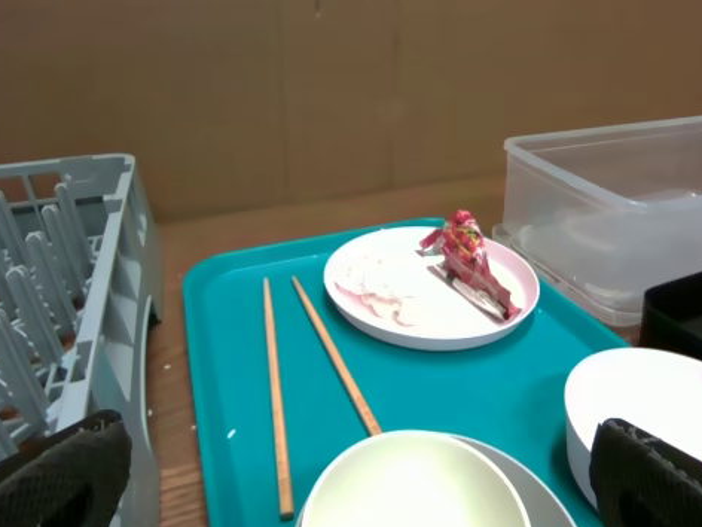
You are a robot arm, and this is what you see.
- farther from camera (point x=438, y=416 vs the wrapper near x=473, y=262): wrapper near x=473, y=262
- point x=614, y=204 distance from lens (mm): 364
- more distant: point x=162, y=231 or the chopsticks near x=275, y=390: point x=162, y=231
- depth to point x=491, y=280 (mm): 408
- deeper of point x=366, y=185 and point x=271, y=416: point x=366, y=185
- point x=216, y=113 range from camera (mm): 558
